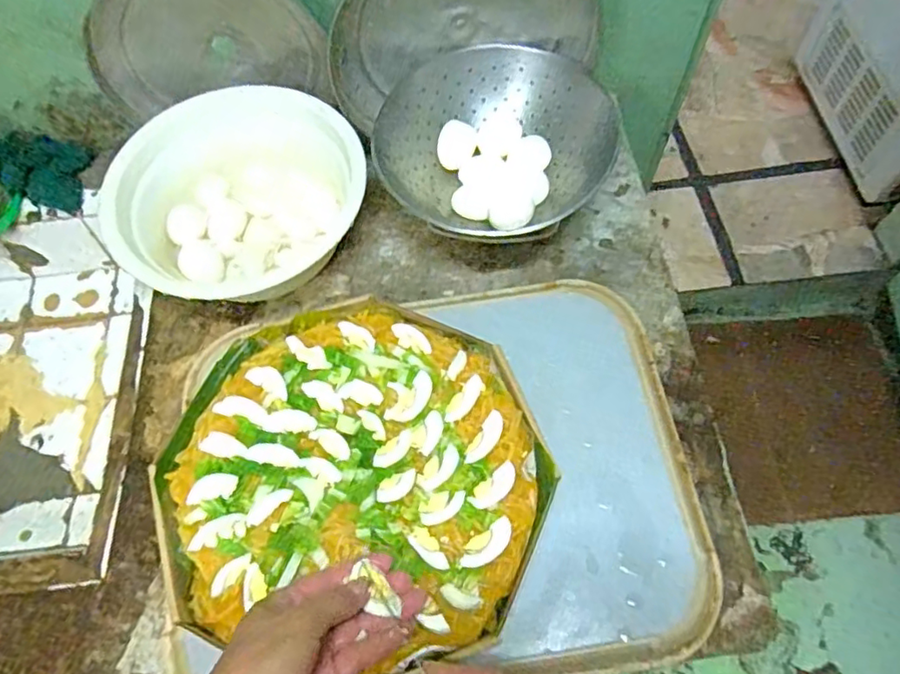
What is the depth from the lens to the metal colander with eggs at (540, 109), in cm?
64.0
